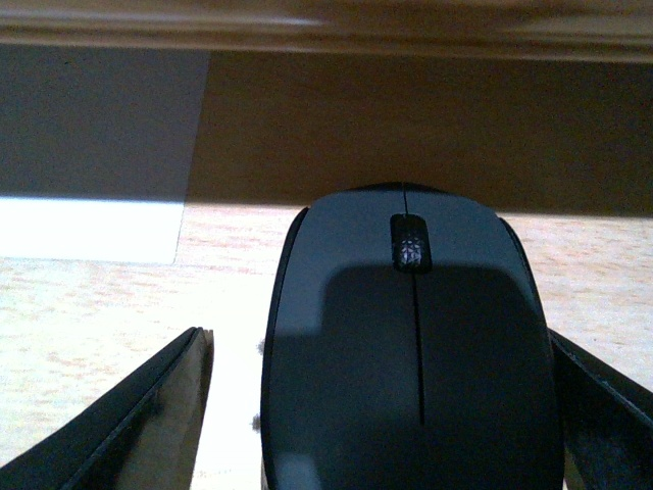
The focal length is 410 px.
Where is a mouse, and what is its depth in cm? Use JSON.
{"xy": [413, 388], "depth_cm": 7.4}
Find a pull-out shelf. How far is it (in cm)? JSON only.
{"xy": [93, 307], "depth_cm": 10.7}
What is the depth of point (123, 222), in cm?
11.5
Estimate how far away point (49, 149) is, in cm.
12.3
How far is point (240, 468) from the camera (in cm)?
9.5
